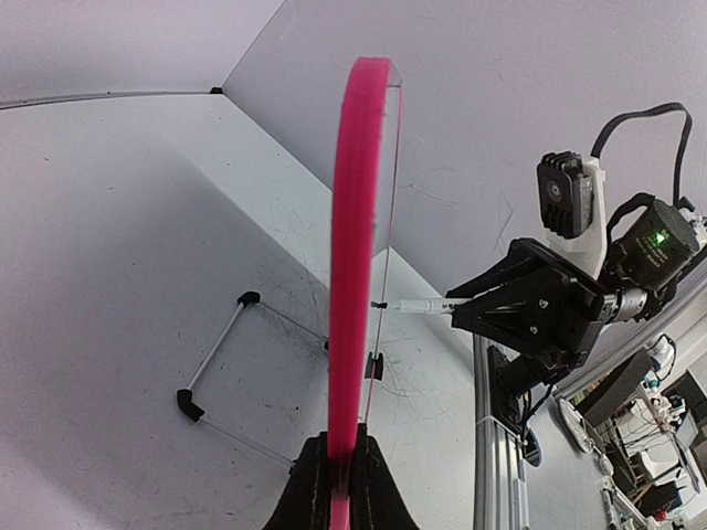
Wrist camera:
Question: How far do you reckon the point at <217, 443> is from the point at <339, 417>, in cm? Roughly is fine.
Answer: About 21 centimeters

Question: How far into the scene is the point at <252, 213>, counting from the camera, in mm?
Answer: About 480 millimeters

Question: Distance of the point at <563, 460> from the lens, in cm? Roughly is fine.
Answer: About 59 centimeters

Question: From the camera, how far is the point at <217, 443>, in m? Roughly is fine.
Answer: About 0.24 meters

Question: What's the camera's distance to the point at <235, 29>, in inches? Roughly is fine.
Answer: About 24 inches

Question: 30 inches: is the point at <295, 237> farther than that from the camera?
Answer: No

